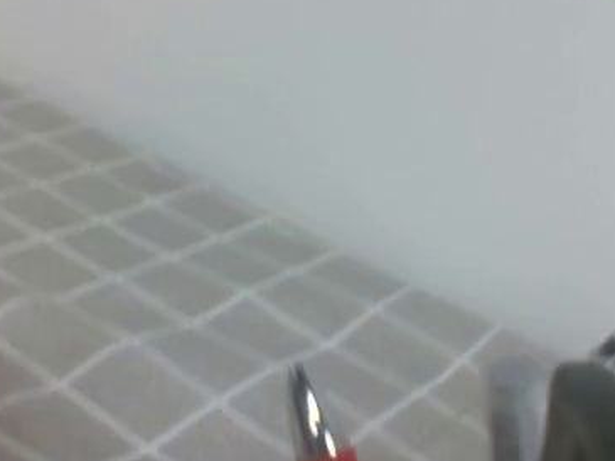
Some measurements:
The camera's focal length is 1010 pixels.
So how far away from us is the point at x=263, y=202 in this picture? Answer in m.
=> 0.603 meters
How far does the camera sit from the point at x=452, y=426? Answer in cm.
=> 43.5 centimeters
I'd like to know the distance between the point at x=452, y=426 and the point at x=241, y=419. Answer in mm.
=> 92 millimeters
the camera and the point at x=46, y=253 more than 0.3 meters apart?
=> Yep
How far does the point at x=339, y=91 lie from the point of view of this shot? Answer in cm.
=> 55.3 centimeters
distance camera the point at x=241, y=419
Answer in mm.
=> 409 millimeters
